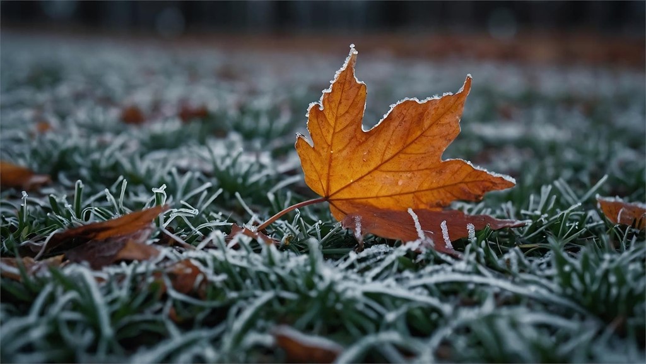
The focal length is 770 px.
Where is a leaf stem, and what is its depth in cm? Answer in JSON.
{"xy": [289, 210], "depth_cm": 32.6}
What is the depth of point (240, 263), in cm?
29.6
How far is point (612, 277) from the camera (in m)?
0.285
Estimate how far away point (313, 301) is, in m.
0.279
